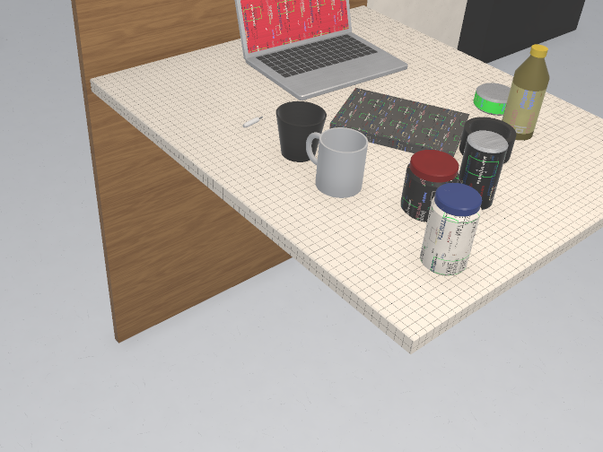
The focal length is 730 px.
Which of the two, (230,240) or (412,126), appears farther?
(230,240)

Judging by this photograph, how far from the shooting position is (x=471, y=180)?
3.933 feet

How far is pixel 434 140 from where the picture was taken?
1.370 meters

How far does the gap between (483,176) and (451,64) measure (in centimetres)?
58.2

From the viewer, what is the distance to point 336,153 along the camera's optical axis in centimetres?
118.6

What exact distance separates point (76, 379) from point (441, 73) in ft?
3.869

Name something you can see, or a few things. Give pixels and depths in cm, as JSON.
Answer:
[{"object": "jar", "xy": [426, 181], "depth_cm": 115.2}, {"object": "can", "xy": [483, 164], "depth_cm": 117.4}, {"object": "cup", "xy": [297, 134], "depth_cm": 126.9}, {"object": "laptop", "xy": [309, 46], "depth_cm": 168.2}]

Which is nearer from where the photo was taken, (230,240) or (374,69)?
(374,69)

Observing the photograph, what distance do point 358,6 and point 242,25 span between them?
1.520 ft

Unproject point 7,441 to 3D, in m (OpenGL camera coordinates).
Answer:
(-0.689, -0.506, -1.724)

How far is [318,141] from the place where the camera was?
4.281ft

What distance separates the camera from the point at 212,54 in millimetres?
1644

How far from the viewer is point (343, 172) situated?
1206 mm

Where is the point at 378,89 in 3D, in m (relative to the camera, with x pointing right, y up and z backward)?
(0.164, 0.292, -1.563)

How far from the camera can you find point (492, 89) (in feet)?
4.990

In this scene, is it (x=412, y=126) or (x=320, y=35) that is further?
(x=320, y=35)

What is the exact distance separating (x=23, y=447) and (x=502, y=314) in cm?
135.1

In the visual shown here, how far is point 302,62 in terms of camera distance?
1612 mm
